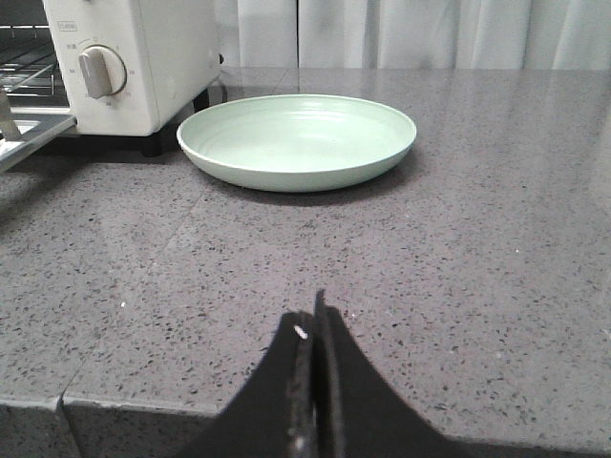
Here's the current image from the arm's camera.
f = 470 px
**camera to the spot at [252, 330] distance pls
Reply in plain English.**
From the lens, the spot at [252, 330] is about 22.0cm away.

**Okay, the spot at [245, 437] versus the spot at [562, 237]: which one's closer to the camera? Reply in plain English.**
Comparing the spot at [245, 437] with the spot at [562, 237], the nearer to the camera is the spot at [245, 437].

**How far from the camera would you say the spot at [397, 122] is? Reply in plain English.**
From where the picture was taken, the spot at [397, 122] is about 42.1cm away.

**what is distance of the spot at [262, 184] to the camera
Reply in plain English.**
The camera depth at the spot at [262, 184] is 32.5cm.

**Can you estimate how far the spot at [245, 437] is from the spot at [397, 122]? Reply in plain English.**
The distance of the spot at [397, 122] from the spot at [245, 437] is about 38.5cm.

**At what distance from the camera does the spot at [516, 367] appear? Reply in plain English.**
The picture puts the spot at [516, 367] at a depth of 19.9cm.

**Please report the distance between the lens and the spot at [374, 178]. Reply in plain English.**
The z-distance from the camera to the spot at [374, 178] is 36.5cm.

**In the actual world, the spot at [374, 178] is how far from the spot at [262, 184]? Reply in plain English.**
The distance separating the spot at [374, 178] and the spot at [262, 184] is roughly 9.3cm.

